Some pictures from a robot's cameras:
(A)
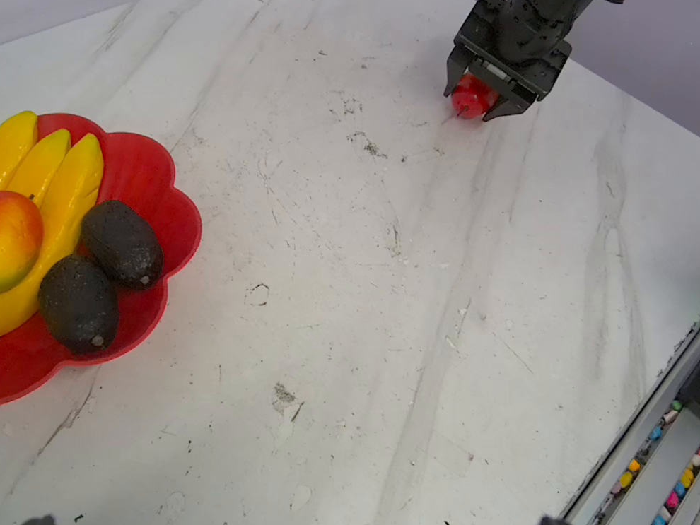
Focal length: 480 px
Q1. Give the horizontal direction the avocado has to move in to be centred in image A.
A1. right

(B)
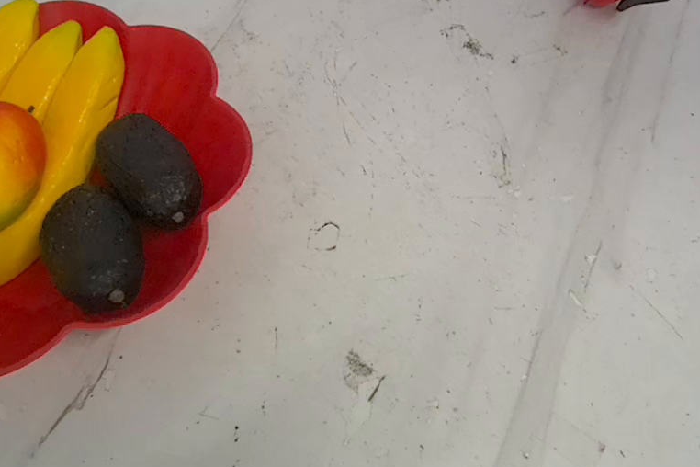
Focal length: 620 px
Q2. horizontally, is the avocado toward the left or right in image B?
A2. left

